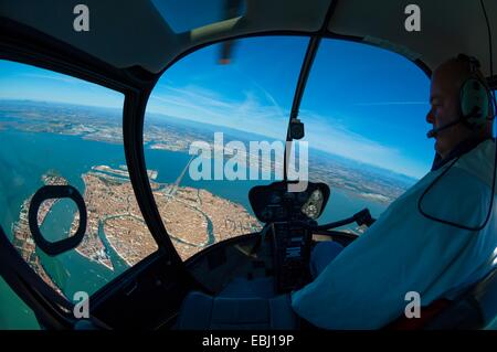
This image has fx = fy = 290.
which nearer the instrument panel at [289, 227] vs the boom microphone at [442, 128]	boom microphone
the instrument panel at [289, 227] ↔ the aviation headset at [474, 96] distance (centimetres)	101.9
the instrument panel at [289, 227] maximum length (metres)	0.608
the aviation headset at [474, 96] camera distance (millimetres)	783
